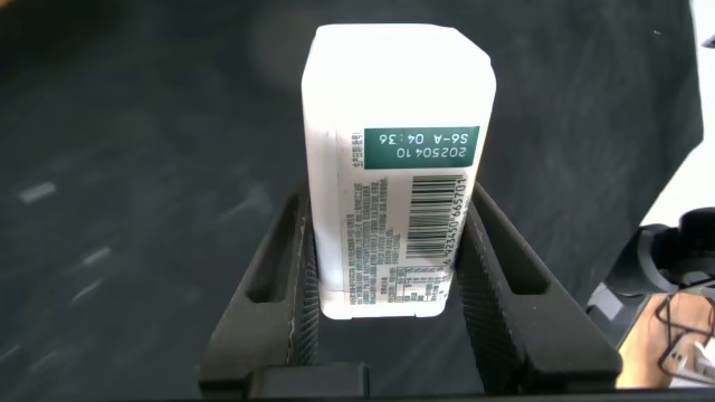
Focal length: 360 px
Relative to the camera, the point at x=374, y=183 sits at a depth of 8.5 centimeters.
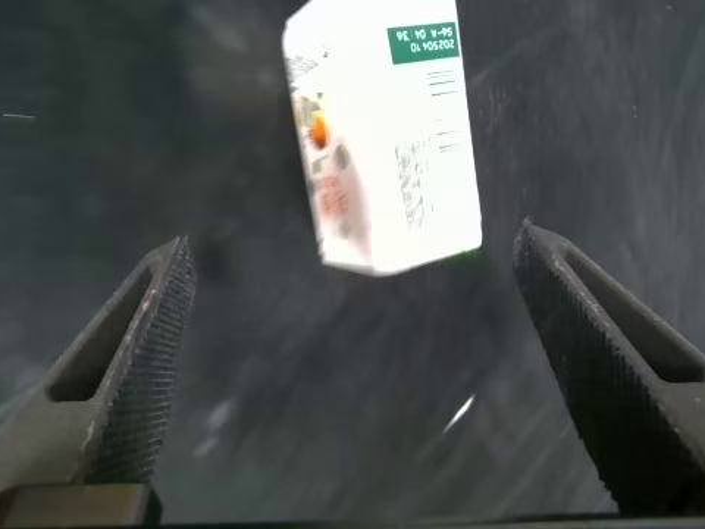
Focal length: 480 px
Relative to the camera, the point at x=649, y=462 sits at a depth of 7.9 centimeters.
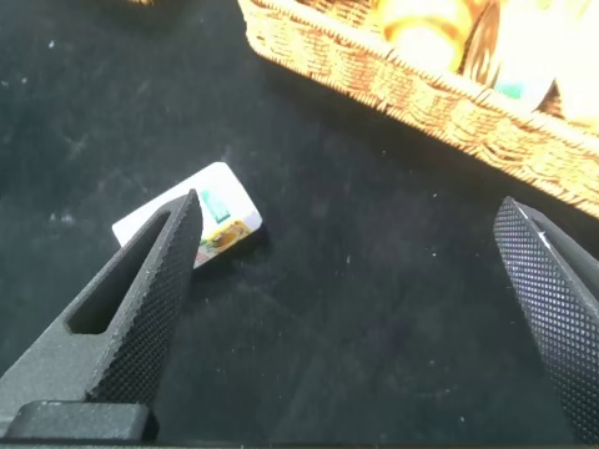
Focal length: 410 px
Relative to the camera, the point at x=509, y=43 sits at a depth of 21.5 centimeters.
